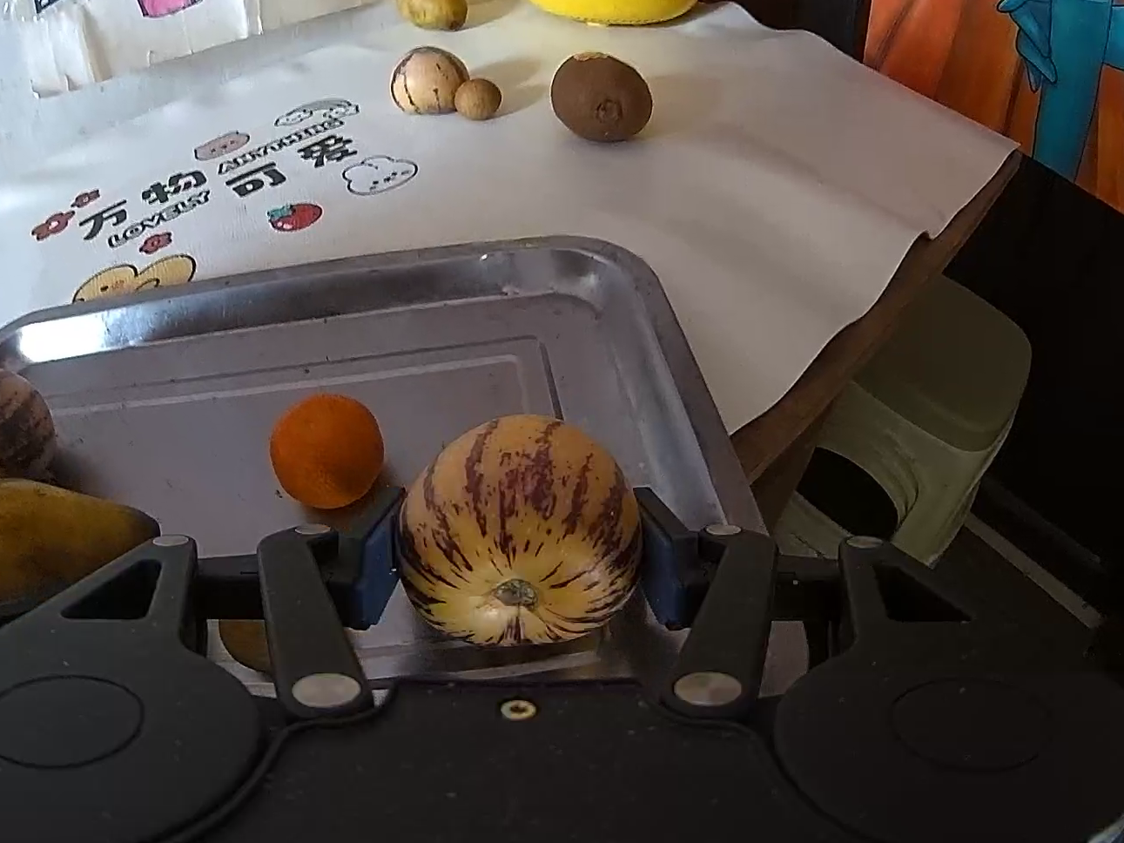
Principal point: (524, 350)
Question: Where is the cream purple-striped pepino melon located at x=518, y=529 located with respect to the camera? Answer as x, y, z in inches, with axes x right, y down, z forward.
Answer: (0.0, 1.2, 4.3)

